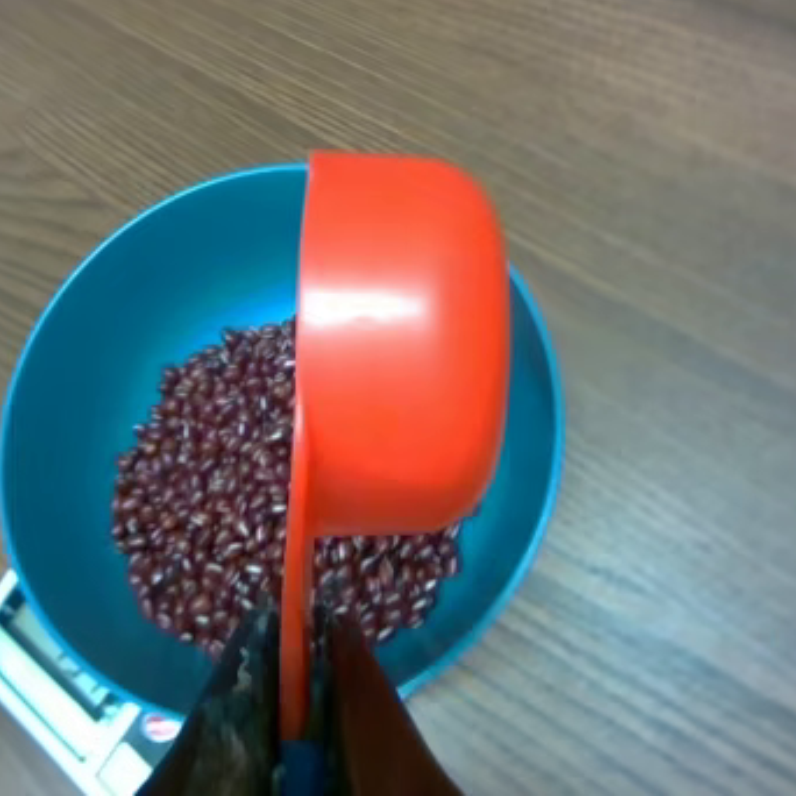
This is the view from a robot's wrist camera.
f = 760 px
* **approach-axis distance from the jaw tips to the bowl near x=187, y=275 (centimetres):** 19
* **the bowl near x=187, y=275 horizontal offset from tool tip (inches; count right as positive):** -2
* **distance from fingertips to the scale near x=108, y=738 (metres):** 0.23
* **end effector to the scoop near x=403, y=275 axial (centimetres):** 2
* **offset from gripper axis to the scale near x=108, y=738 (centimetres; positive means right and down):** [-8, 17]
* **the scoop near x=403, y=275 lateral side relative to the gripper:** right
